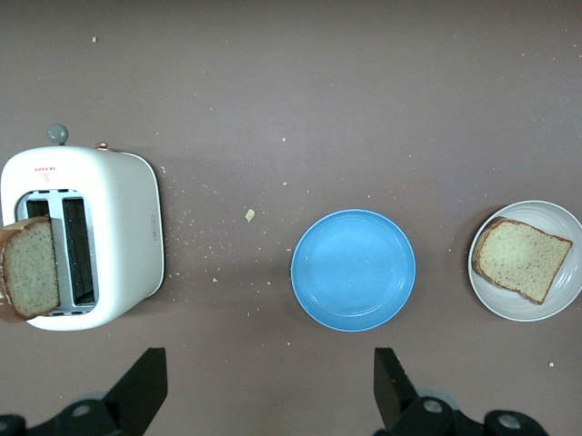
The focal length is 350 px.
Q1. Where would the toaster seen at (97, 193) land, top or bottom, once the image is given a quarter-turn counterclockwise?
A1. bottom

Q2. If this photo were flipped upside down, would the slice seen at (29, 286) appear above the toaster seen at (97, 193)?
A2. yes

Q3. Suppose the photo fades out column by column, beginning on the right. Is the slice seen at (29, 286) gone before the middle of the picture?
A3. no

